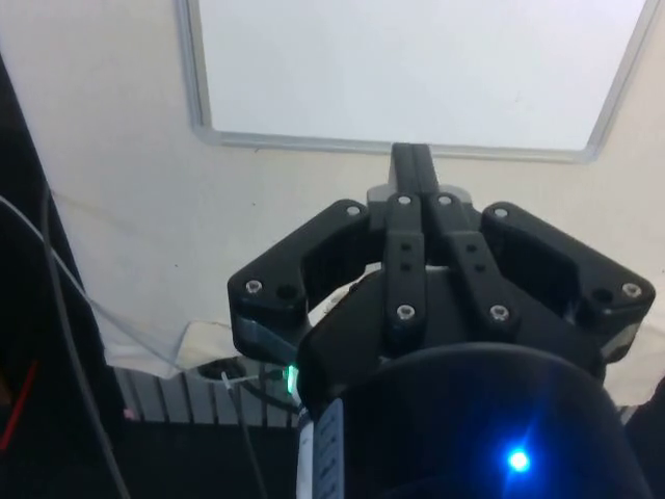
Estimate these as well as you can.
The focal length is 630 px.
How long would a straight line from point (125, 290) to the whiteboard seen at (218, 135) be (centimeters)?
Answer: Best guess: 29.5 centimeters.
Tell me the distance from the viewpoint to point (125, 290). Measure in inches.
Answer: 32.2 inches from the camera.
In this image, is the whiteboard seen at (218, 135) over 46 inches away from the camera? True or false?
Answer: False
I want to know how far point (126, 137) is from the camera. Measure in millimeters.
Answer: It's 635 millimeters away.
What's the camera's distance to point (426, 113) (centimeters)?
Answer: It's 60.0 centimeters away.
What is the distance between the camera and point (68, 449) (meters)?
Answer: Roughly 1.030 meters from the viewpoint.
